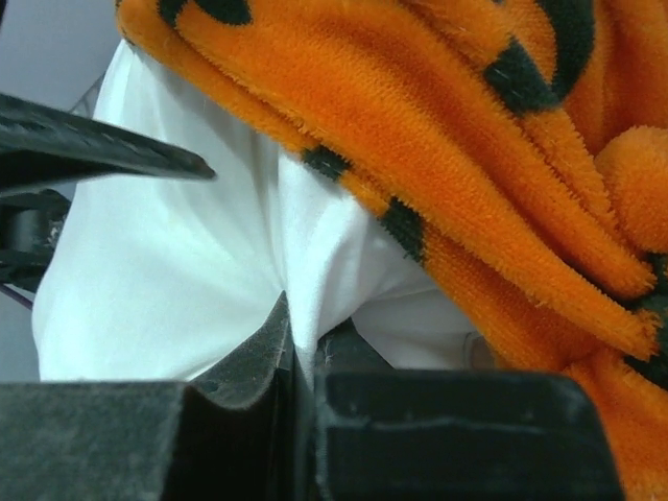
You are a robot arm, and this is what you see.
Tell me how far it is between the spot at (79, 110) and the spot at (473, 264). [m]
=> 0.698
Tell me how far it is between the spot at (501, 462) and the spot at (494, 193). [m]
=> 0.073
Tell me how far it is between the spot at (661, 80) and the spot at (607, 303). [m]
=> 0.058
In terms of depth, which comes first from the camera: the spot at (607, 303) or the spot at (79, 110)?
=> spot at (607, 303)
